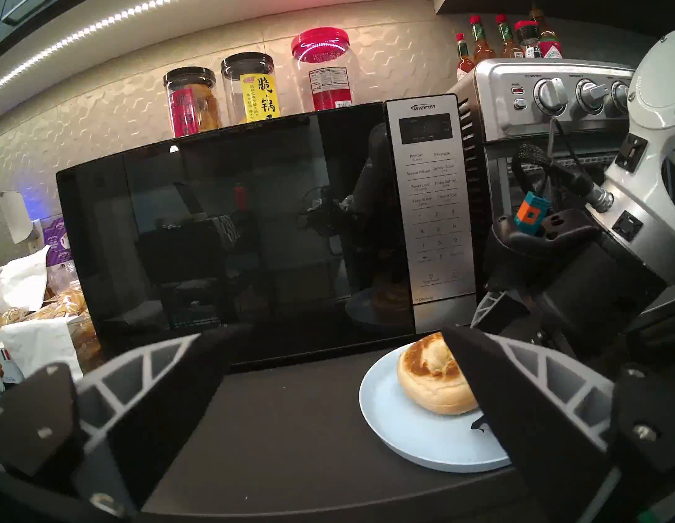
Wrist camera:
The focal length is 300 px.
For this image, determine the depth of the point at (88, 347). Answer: Roughly 15.0 in from the viewpoint.
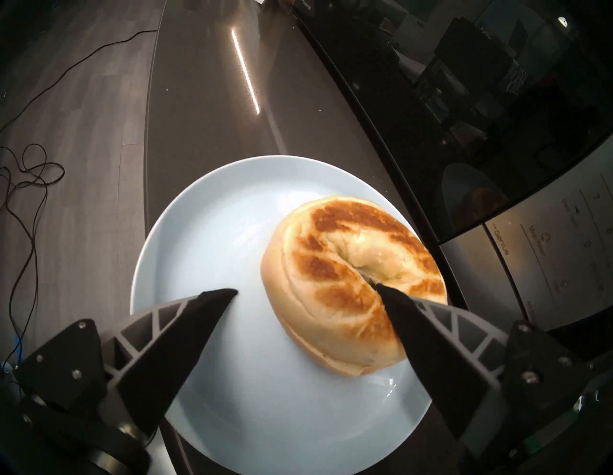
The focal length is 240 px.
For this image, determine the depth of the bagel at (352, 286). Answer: Roughly 4.2 in from the viewpoint.
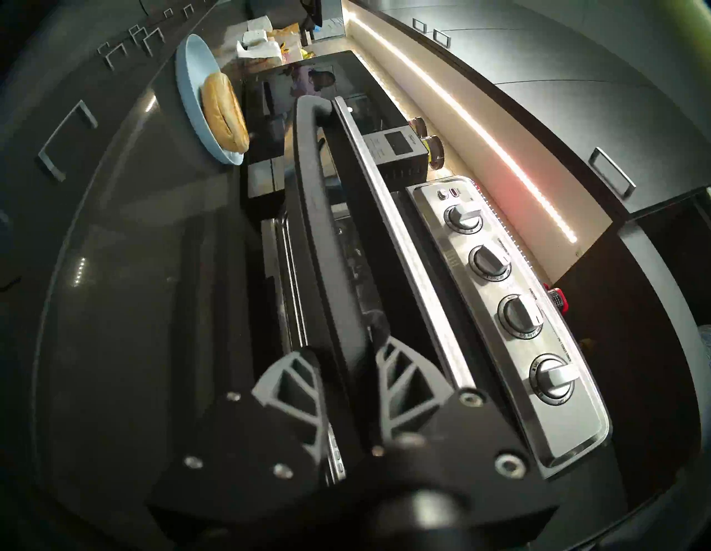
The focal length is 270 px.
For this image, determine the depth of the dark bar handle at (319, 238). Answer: Roughly 5.2 in from the viewpoint.
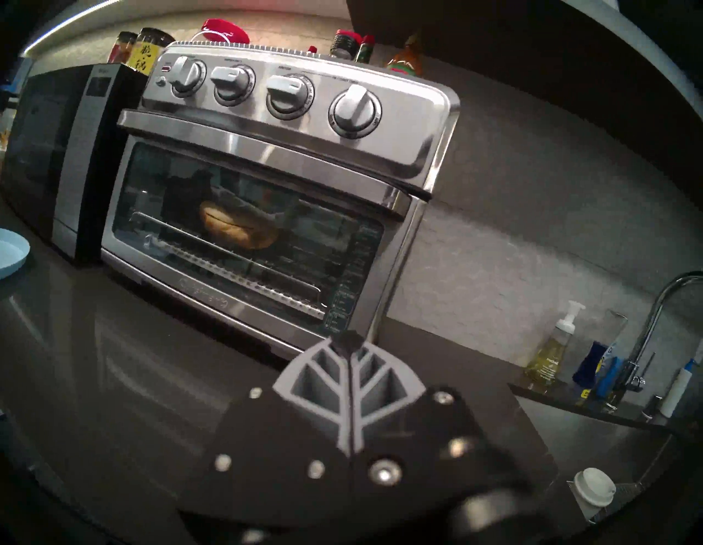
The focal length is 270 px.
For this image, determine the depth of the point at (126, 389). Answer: Roughly 7.9 in from the viewpoint.
